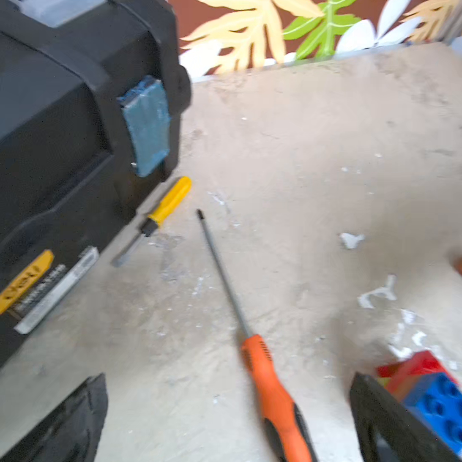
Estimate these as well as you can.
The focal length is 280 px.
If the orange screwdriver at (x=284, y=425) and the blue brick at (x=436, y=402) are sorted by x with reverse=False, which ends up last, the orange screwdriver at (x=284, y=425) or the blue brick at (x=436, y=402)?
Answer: the blue brick
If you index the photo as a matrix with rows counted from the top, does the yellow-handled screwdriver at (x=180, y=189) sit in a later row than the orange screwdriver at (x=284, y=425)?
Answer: no
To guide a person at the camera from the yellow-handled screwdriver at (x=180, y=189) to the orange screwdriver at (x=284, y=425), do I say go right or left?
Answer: right
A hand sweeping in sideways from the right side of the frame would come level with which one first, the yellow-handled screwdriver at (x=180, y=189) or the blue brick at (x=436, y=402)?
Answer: the blue brick
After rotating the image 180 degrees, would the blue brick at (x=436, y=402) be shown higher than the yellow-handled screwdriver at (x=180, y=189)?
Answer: yes
